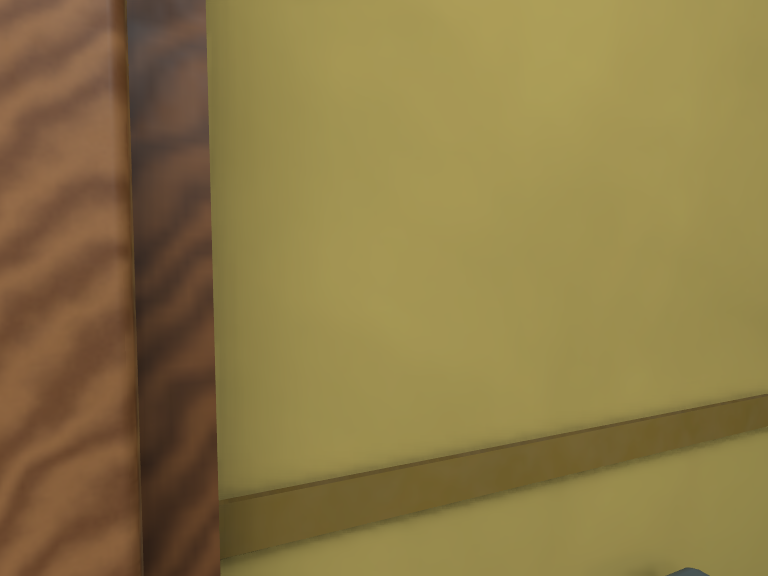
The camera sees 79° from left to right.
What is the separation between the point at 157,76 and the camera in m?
0.334

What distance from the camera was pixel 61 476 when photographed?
0.280 meters

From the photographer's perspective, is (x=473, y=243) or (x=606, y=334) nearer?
(x=473, y=243)

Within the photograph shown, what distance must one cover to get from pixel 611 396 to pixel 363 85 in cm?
51.3

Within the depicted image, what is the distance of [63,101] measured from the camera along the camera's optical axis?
278mm

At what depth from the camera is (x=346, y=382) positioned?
0.489 metres

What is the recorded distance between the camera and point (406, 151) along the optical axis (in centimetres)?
51.3

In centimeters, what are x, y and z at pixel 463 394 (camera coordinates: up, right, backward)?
(-12.4, 9.3, -54.7)

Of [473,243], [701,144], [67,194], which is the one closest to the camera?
[67,194]

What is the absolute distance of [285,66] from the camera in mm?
459

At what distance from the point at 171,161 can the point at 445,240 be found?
0.299 metres

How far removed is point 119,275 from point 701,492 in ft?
2.776

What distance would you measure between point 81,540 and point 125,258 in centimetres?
17.3

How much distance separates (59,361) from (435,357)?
35.7 cm

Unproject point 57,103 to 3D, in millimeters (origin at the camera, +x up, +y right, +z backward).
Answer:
(109, -192, -277)

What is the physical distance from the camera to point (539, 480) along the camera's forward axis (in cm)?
58.2

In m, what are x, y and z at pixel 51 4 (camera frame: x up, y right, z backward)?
(0.166, -0.195, -0.275)

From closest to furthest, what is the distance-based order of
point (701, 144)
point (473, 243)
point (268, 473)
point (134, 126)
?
point (134, 126) → point (268, 473) → point (473, 243) → point (701, 144)

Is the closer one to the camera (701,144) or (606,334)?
(606,334)

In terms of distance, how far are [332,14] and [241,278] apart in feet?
0.929

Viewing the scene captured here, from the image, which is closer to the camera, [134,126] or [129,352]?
[129,352]

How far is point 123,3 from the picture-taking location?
296mm

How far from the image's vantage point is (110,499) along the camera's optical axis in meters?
0.291
